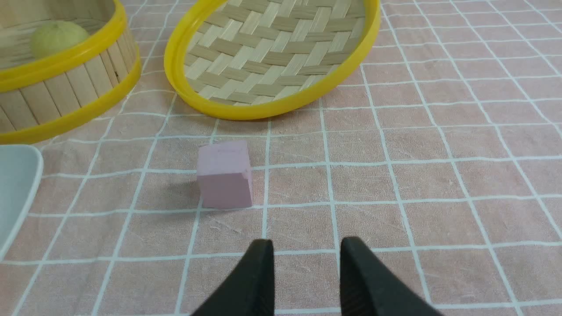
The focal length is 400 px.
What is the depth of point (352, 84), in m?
0.39
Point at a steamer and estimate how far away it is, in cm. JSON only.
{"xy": [66, 97], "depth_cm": 35.1}
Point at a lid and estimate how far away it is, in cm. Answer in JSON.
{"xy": [272, 52], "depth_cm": 41.2}
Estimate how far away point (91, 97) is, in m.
0.37
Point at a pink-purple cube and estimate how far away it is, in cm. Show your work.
Location: (225, 174)
Edge pixels: (224, 141), (224, 209)
Apparent size = 209 − 141 = 68 px
Actual size ≈ 4.8 cm
Distance from the camera = focal length × actual size ÷ apparent size = 400 × 4.8 ÷ 68 = 28.2 cm
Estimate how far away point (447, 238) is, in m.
0.25
